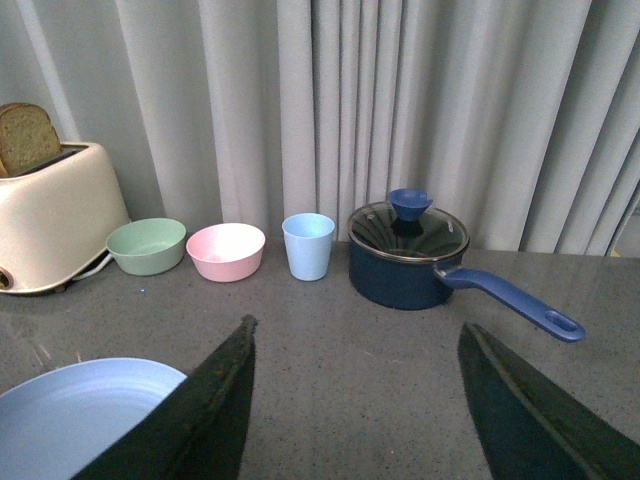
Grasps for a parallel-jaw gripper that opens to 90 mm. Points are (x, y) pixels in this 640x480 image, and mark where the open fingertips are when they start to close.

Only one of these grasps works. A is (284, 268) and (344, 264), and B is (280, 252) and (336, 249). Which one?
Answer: B

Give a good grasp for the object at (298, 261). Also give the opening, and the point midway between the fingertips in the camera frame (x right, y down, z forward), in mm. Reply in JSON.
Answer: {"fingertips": [[278, 253], [337, 254]], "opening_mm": 85, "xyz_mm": [-18, 13, 572]}

